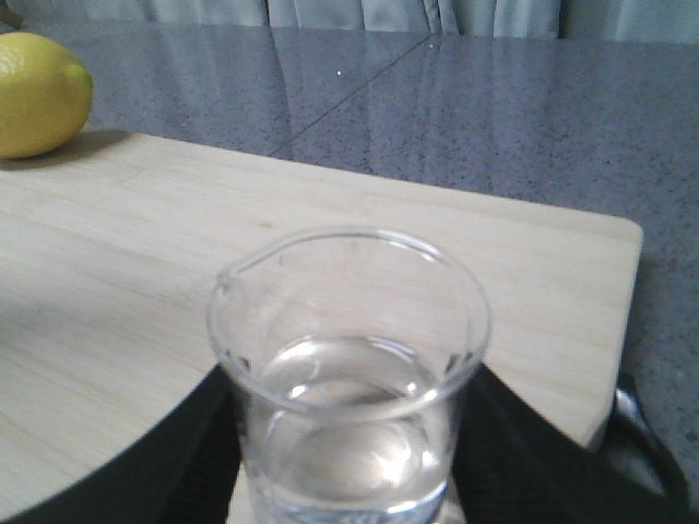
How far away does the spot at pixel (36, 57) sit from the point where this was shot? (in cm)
Roughly 29.7 cm from the viewpoint.
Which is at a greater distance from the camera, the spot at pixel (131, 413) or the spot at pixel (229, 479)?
The spot at pixel (131, 413).
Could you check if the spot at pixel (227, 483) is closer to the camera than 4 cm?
No
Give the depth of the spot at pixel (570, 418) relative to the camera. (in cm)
14.3 cm from the camera.
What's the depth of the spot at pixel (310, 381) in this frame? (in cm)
13.1 cm from the camera.
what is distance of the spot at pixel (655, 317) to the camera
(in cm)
Close to 19.6 cm.
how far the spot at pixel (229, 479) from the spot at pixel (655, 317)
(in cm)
The distance is about 16.6 cm.
